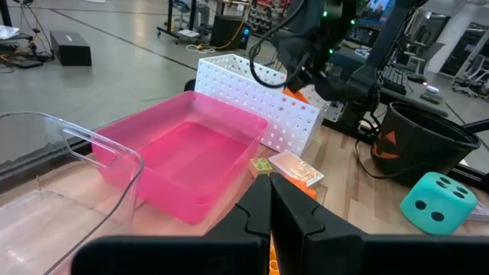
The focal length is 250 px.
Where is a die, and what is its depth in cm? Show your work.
Location: (438, 203)
Endpoints: (418, 228), (456, 182)
Apparent size = √((456 − 418)² + (228 − 182)²) = 60 px
Physical size ≈ 10.1 cm
Depth = focal length × physical size / apparent size = 250 × 10.1 / 60 = 42.1 cm
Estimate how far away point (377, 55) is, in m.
0.61
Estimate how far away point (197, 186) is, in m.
0.39
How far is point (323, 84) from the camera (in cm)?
45.2
